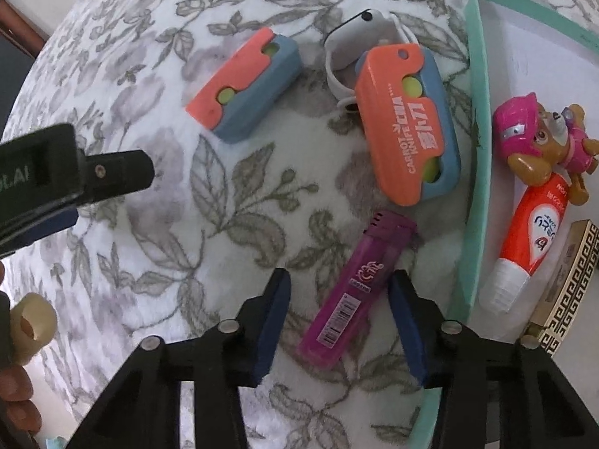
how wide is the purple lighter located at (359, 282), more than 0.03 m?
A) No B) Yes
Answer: A
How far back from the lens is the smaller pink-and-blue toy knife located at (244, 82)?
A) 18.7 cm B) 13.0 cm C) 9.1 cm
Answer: B
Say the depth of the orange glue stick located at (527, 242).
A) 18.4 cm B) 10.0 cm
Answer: B
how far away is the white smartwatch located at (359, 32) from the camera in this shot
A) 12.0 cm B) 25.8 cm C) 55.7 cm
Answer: A
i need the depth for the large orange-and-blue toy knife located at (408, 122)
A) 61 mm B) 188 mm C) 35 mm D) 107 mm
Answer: D
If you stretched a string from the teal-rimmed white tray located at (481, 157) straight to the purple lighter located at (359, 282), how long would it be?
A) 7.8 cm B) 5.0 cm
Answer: A
